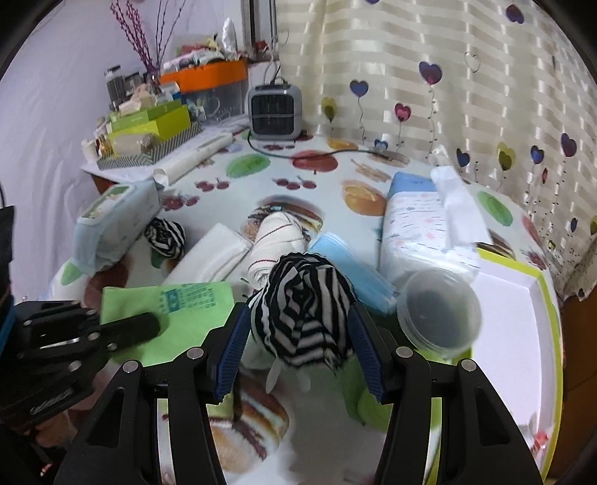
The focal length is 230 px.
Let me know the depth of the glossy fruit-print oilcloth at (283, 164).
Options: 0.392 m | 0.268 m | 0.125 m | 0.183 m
0.392 m
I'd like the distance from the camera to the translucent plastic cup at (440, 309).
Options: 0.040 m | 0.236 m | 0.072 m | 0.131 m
0.131 m
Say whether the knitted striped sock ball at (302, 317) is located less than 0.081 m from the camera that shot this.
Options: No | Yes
No
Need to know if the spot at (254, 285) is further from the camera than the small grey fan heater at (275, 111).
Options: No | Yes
No
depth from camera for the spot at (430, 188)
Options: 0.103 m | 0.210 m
0.210 m
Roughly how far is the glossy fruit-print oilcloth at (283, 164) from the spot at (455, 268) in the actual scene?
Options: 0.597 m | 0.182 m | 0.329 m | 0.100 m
0.329 m
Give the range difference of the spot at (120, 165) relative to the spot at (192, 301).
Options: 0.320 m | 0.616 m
0.320 m
